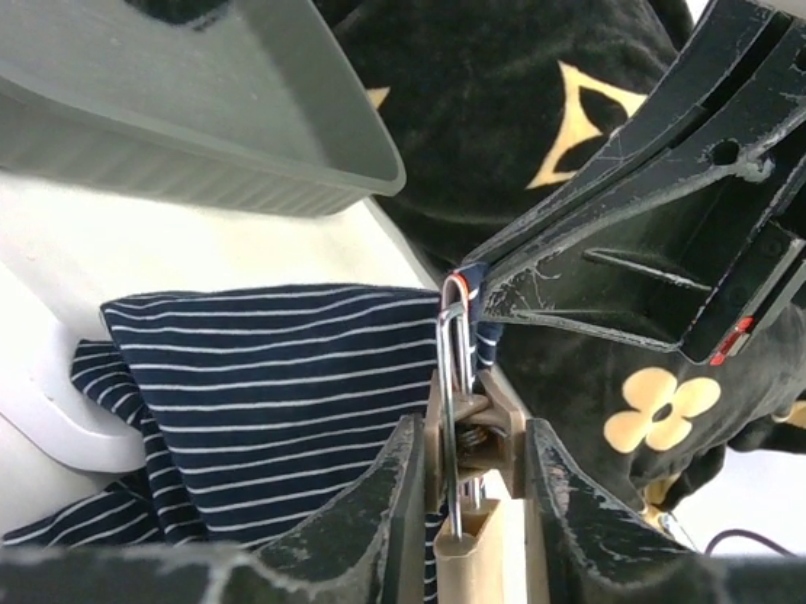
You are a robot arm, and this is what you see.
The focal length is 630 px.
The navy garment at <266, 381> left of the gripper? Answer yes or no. Yes
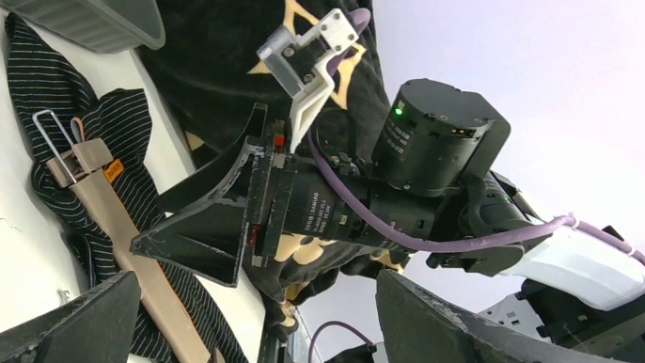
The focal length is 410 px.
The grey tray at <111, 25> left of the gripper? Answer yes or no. Yes
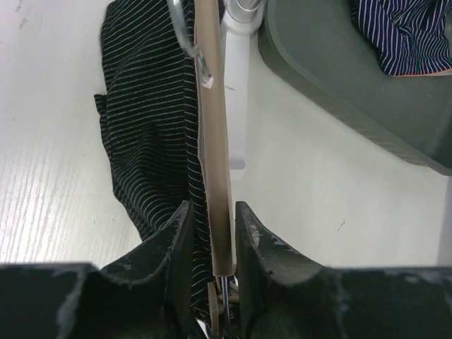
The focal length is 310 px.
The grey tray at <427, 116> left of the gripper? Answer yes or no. No
